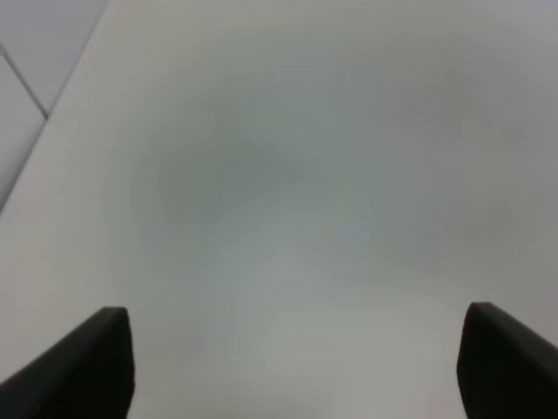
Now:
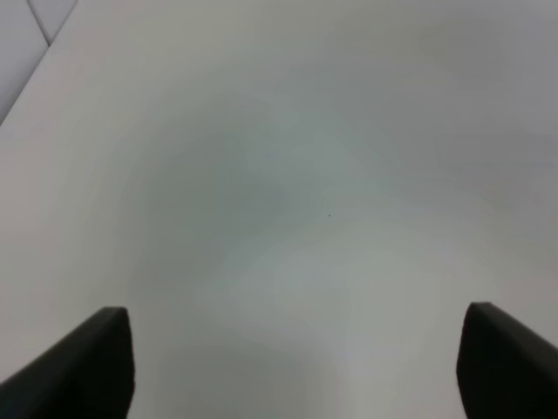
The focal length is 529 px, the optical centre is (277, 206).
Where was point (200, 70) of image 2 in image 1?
[197, 140]
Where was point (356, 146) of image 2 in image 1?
[355, 220]
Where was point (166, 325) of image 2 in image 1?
out of view
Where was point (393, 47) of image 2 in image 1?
[388, 107]
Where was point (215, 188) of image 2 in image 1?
[218, 272]
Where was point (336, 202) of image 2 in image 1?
[338, 283]
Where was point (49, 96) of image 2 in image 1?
[50, 176]
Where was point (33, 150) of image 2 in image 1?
[37, 238]
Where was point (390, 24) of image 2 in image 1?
[384, 81]
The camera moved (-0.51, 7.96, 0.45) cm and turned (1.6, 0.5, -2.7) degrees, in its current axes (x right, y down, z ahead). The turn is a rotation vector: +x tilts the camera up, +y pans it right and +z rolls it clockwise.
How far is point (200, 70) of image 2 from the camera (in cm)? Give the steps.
Match in image 1: (197, 140)
Lens distortion: small
Without the rotation = (197, 140) rotated by (-1.6, -0.5, 2.7) degrees = (195, 151)
Shift in y = 151 - 70 = 81 px
Pixels from centre = 151 - 206 = -55 px
Depth = (focal length * move down - pixels from centre * move ahead) / shift = (529 * 7.96 - (-55) * 0.45) / 81 = (4210.84 - (-24.75)) / 81 = 4235.59 / 81 = 52.3 cm
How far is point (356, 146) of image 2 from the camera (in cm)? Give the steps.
Match in image 1: (355, 220)
Lens distortion: small
Without the rotation = (355, 220) rotated by (-1.6, -0.5, 2.7) degrees = (349, 238)
Shift in y = 238 - 146 = 92 px
Pixels from centre = 238 - 206 = 32 px
Depth = (focal length * move down - pixels from centre * move ahead) / shift = (529 * 7.96 - 32 * 0.45) / 92 = (4210.84 - 14.4) / 92 = 4196.44 / 92 = 45.6 cm
